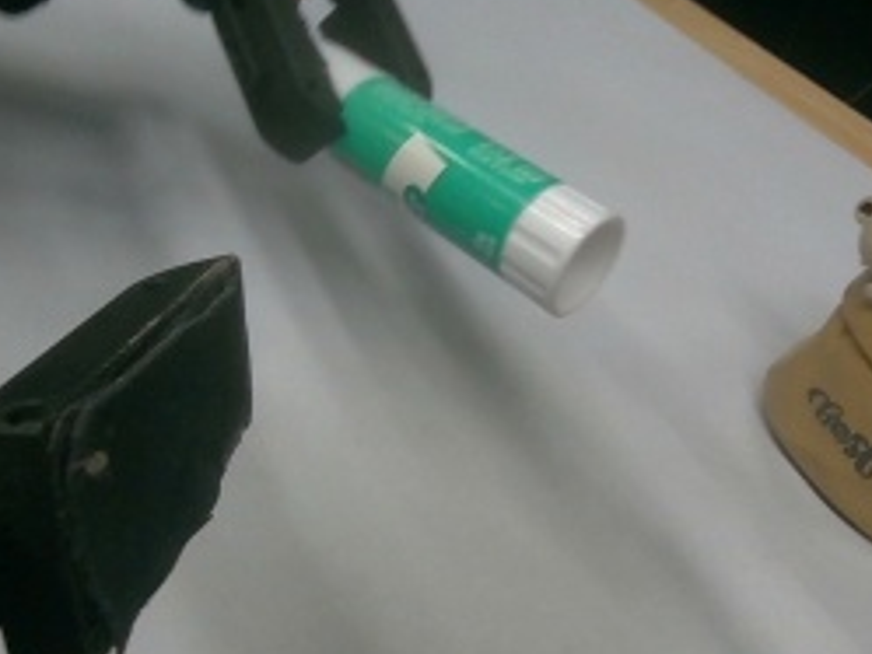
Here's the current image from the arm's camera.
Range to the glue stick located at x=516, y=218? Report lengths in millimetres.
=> 154 mm
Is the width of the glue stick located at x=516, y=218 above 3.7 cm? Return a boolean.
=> False
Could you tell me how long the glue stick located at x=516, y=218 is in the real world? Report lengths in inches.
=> 2.8 in
